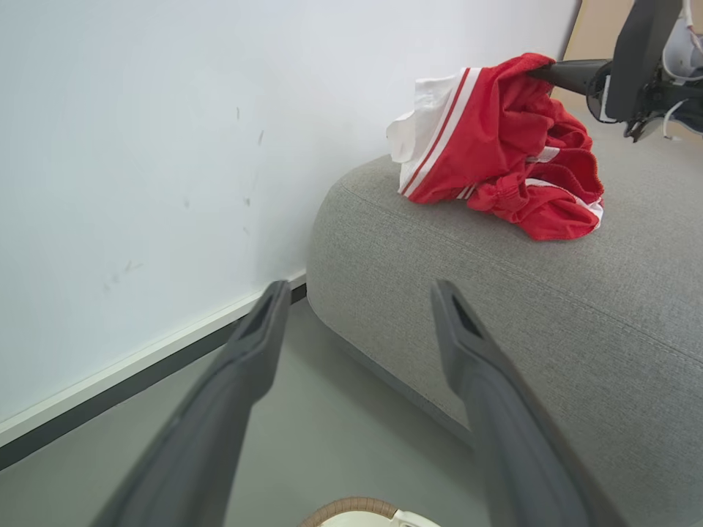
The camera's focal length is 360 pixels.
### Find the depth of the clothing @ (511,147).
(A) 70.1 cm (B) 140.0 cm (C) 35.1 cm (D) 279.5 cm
C

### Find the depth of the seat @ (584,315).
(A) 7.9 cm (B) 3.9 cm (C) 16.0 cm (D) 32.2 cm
D

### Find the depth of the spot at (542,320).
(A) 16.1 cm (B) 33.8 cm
B

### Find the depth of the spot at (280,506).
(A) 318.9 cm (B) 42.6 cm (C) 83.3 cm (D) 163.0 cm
B

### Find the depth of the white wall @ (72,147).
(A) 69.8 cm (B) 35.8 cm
B

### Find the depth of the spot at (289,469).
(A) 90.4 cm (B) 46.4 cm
B

